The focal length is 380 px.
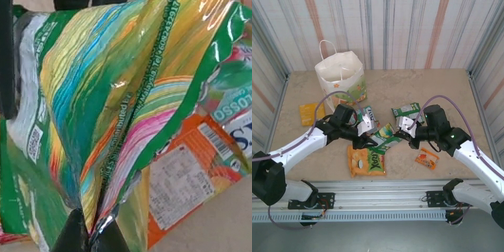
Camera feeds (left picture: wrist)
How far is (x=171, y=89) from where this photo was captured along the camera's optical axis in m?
0.085

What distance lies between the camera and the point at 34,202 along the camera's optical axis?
0.162 meters

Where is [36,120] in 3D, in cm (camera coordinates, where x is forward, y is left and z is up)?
(13.5, 3.3, 0.2)

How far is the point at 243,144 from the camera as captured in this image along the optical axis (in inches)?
13.98

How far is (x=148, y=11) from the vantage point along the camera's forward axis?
0.268ft

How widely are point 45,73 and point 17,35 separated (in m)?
0.049

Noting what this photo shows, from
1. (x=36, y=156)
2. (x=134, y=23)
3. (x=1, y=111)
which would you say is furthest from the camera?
(x=1, y=111)

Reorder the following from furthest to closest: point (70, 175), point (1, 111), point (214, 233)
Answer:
1. point (214, 233)
2. point (1, 111)
3. point (70, 175)

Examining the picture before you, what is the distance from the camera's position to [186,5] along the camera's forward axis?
8.0 centimetres

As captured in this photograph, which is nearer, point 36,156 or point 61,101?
point 61,101

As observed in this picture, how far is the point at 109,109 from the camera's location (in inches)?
3.33

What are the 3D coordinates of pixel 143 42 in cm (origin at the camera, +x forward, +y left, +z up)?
(8.2, -0.4, 1.8)

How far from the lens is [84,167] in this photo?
89mm

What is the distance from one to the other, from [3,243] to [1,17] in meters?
0.193

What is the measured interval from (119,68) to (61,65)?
25 mm

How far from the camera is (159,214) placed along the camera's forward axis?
11.96 inches

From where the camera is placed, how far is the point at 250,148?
0.356 m

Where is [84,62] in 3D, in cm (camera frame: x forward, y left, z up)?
(9.2, 1.0, 1.6)

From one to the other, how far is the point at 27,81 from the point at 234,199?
10.33 inches

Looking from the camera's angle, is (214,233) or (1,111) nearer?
(1,111)

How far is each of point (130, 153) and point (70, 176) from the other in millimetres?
27
